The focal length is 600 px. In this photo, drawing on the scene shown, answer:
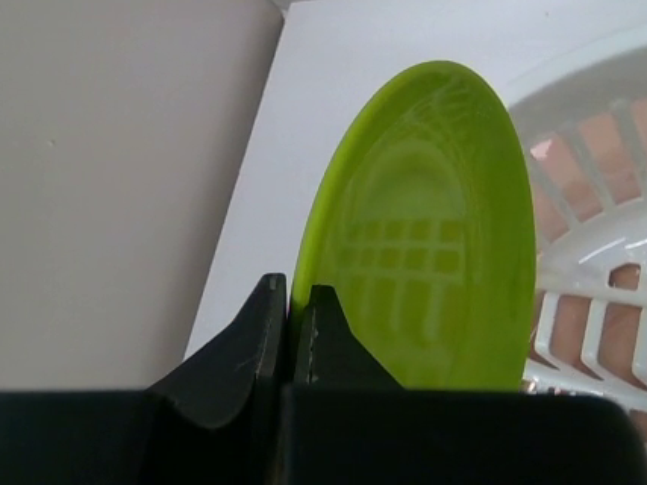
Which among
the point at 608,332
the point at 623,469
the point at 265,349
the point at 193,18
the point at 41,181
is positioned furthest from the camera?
the point at 193,18

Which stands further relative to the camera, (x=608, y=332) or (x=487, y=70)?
(x=487, y=70)

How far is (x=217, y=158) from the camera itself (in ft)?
1.828

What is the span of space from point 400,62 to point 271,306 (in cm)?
39.6

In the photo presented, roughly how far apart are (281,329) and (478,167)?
126 mm

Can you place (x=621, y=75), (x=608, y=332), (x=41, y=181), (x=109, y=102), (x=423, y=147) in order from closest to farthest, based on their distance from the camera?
(x=423, y=147) → (x=621, y=75) → (x=608, y=332) → (x=41, y=181) → (x=109, y=102)

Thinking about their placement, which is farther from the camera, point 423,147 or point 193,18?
point 193,18

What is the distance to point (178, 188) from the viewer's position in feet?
1.725

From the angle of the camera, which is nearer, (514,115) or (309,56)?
(514,115)

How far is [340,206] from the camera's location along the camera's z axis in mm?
151

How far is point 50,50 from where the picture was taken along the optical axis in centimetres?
41.8

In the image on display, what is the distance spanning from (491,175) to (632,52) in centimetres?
7.1

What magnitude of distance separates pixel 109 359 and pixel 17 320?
0.090 meters

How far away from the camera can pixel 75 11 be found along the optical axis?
428mm

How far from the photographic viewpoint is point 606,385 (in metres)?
0.328

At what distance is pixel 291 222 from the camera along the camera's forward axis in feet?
1.625

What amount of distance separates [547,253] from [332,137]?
0.694ft

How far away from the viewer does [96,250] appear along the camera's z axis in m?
0.471

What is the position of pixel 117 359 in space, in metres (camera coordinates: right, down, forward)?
(-0.173, 0.098, 0.501)

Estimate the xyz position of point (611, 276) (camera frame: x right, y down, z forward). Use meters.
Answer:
(0.169, 0.020, 0.348)

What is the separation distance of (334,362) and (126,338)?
451 mm

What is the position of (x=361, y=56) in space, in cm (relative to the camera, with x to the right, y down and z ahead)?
(3.2, -15.8, 50.1)

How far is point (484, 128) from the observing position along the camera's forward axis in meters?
0.204
